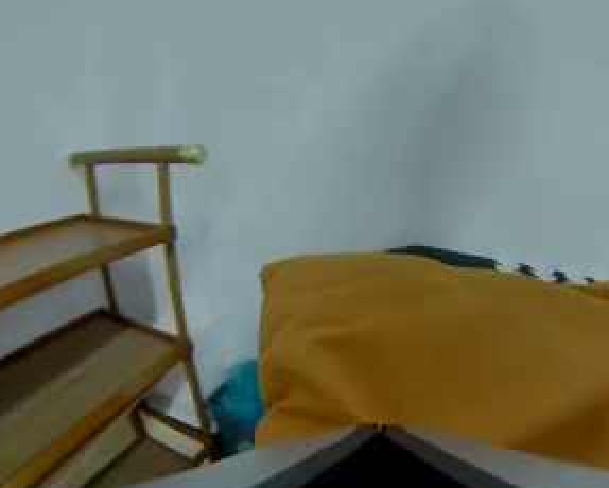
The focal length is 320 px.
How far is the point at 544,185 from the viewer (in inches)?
17.89

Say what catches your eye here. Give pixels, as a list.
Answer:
- pillow (518, 363)

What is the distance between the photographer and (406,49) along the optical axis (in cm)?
49.8

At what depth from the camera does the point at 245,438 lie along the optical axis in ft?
2.158

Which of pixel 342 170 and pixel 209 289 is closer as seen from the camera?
pixel 342 170

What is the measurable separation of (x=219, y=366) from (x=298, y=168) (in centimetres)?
54.8

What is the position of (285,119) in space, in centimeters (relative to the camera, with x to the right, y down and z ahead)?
(-4.2, -23.9, 61.6)

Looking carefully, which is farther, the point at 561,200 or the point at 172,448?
the point at 172,448

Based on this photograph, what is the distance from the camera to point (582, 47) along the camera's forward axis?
0.371 m

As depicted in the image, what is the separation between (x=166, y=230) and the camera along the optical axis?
54.6 cm

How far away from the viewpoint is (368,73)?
534mm

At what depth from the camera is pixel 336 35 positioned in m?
0.536

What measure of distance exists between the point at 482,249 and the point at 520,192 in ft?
0.414

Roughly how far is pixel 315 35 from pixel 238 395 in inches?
30.18

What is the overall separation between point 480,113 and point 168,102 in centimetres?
64.4

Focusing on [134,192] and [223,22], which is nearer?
[223,22]

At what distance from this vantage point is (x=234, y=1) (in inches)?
23.11

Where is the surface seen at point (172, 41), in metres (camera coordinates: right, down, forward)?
(-0.303, -0.440, 0.658)
